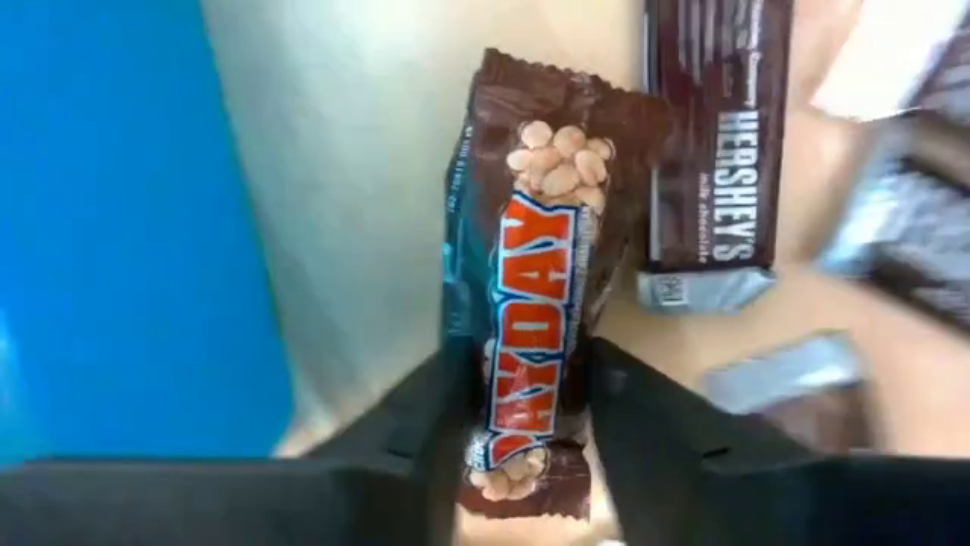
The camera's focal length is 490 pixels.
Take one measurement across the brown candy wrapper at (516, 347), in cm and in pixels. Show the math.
True size ≈ 8.6 cm
Opposite edges: (481, 513), (575, 73)
Size in pixels = √((575 − 481)² + (513 − 73)²) = 450 px
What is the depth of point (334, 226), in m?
0.115
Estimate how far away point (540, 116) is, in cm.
8.1
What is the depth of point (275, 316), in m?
0.120
